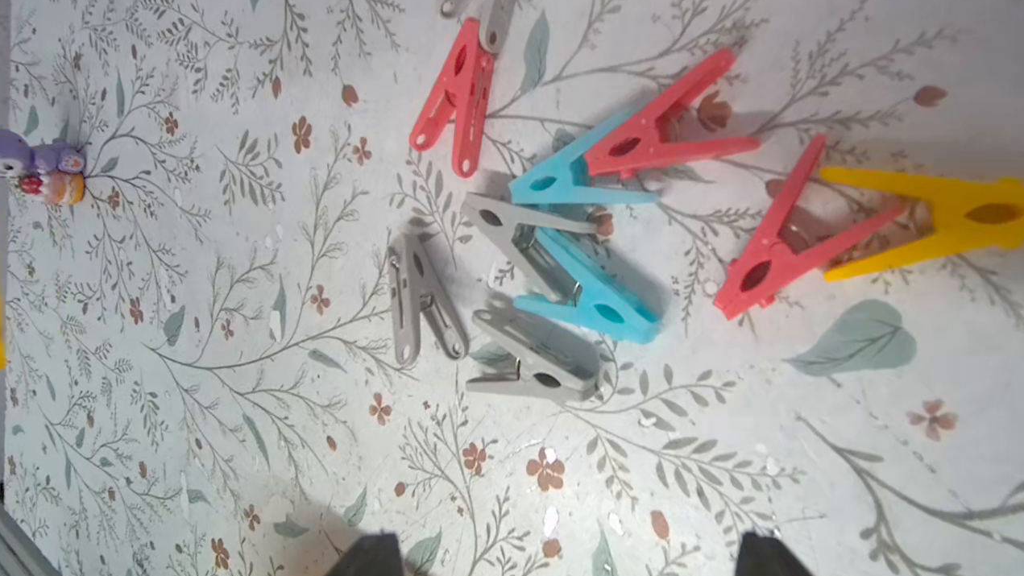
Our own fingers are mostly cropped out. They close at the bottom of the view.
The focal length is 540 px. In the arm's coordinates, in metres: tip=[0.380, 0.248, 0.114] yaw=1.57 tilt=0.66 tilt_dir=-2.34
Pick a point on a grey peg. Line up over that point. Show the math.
Grey peg: pixel (549, 378)
Spot straight below the gripper: (714, 420)
Error right in the image: about -0.059 m
Error up in the image: about 0.008 m
Image right, in the arm's axes = (cos(yaw), sin(yaw)) = (cos(1.57), sin(1.57)) = (0.001, 1.000)
Image up, in the arm's axes = (-sin(yaw), cos(yaw)) = (-1.000, 0.001)
Move = error right * image right + error up * image up = -0.059 * (0.001, 1.000) + 0.008 * (-1.000, 0.001) = (-0.008, -0.059) m
Target = tip + move = (0.380, 0.248) + (-0.008, -0.059) = (0.372, 0.189) m
Distance to move = sqrt((-0.008)^2 + (-0.059)^2) = 0.060 m
Lined up to begin with (within 0.02 m)? 0.060 >= 0.02, so no
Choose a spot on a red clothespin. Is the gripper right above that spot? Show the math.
Red clothespin: pixel (769, 267)
Spot straight below the gripper: (714, 420)
Error right in the image: about 0.018 m
Error up in the image: about 0.049 m
Image right, in the arm's axes = (cos(yaw), sin(yaw)) = (cos(1.57), sin(1.57)) = (0.001, 1.000)
Image up, in the arm's axes = (-sin(yaw), cos(yaw)) = (-1.000, 0.001)
Move = error right * image right + error up * image up = 0.018 * (0.001, 1.000) + 0.049 * (-1.000, 0.001) = (-0.049, 0.018) m
Target = tip + move = (0.380, 0.248) + (-0.049, 0.018) = (0.331, 0.266) m
Distance to move = sqrt((-0.049)^2 + 0.018^2) = 0.052 m
Lined up (within 0.02 m)? 0.052 >= 0.02, so no
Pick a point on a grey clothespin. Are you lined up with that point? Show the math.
Grey clothespin: pixel (420, 297)
Spot straight below the gripper: (714, 420)
Error right in the image: about -0.123 m
Error up in the image: about 0.034 m
Image right, in the arm's axes = (cos(yaw), sin(yaw)) = (cos(1.57), sin(1.57)) = (0.001, 1.000)
Image up, in the arm's axes = (-sin(yaw), cos(yaw)) = (-1.000, 0.001)
Move = error right * image right + error up * image up = -0.123 * (0.001, 1.000) + 0.034 * (-1.000, 0.001) = (-0.034, -0.123) m
Target = tip + move = (0.380, 0.248) + (-0.034, -0.123) = (0.346, 0.125) m
Distance to move = sqrt((-0.034)^2 + (-0.123)^2) = 0.128 m
Lined up (within 0.02 m)? 0.128 >= 0.02, so no
